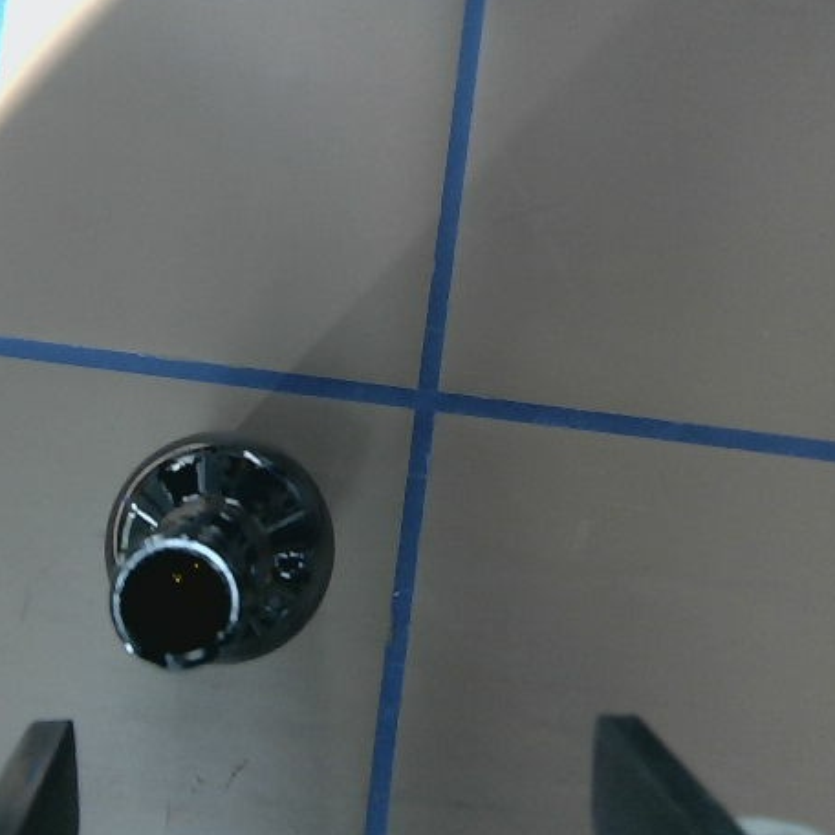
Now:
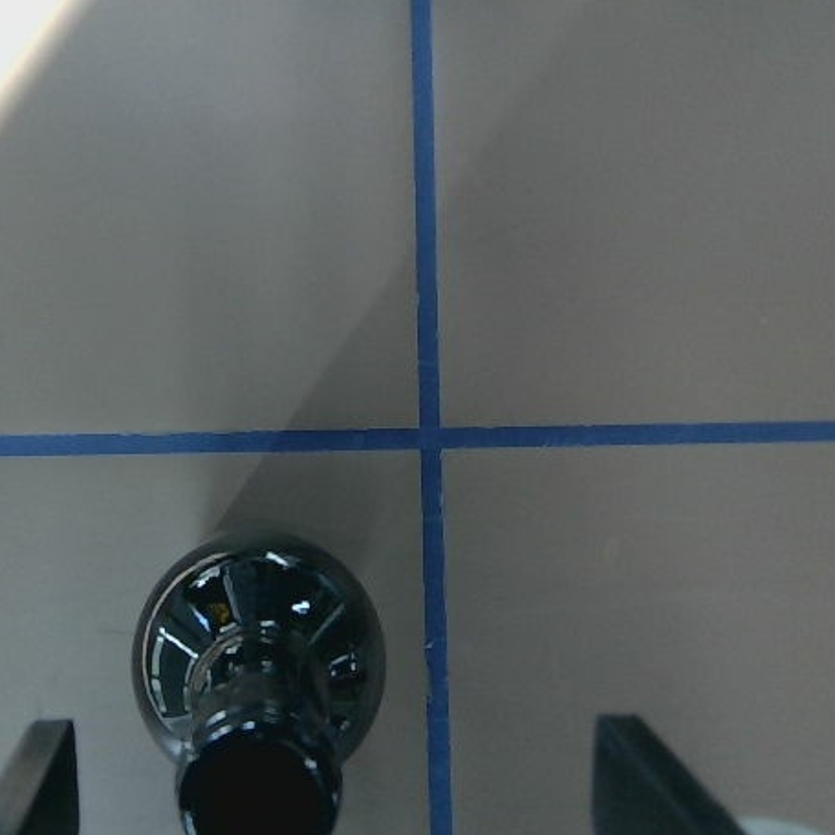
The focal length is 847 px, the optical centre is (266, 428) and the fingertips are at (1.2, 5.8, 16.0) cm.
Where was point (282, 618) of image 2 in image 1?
[246, 503]
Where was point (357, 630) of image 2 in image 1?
[312, 539]
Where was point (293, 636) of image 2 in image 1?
[252, 519]
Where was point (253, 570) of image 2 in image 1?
[227, 462]
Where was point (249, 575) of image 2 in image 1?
[223, 466]
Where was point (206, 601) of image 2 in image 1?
[178, 485]
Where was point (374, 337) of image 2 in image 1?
[387, 298]
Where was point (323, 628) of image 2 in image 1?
[281, 525]
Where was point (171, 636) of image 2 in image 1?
[141, 512]
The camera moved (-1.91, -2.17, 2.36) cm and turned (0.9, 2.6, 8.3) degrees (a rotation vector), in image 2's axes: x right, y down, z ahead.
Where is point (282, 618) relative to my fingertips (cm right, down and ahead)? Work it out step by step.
Same point in image 1: (246, 503)
Lens distortion: small
Without the rotation = (246, 503) rotated by (-0.9, -2.6, -8.3) degrees = (220, 521)
Disparity in y = 521 - 618 = -97 px
Pixels from centre = 521 - 428 = 93 px
Depth = (focal length * move down - pixels from centre * move ahead) / disparity = (847 * (-2.17) - 93 * 2.36) / (-97) = (-1837.99 - 219.48) / (-97) = -2057.47 / (-97) = 21.2 cm
Right of the camera = (x - centre x) * depth / focal length = (282 - 266) * 21.2 / 847 = 0.4 cm
Down from the camera = (y - centre y) * depth / focal length = (618 - 428) * 21.2 / 847 = 4.8 cm
From the fingertips = (right, down, depth) - fingertips = (0.4, 4.8, 21.2) - (1.2, 5.8, 16.0) = (-0.8, -1.0, 5.2) cm
Is that point where the fingertips would close? no
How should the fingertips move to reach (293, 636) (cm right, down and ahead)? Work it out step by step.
Same point in image 1: (252, 519)
Lens distortion: small
Without the rotation = (252, 519) rotated by (-0.9, -2.6, -8.3) degrees = (228, 536)
Disparity in y = 536 - 636 = -100 px
Pixels from centre = 536 - 428 = 108 px
Depth = (focal length * move down - pixels from centre * move ahead) / disparity = (847 * (-2.17) - 108 * 2.36) / (-100) = (-1837.99 - 254.88) / (-100) = -2092.87 / (-100) = 20.9 cm
Right of the camera = (x - centre x) * depth / focal length = (293 - 266) * 20.9 / 847 = 0.7 cm
Down from the camera = (y - centre y) * depth / focal length = (636 - 428) * 20.9 / 847 = 5.1 cm
From the fingertips = (right, down, depth) - fingertips = (0.7, 5.1, 20.9) - (1.2, 5.8, 16.0) = (-0.5, -0.7, 4.9) cm
Is that point where the fingertips would close? no
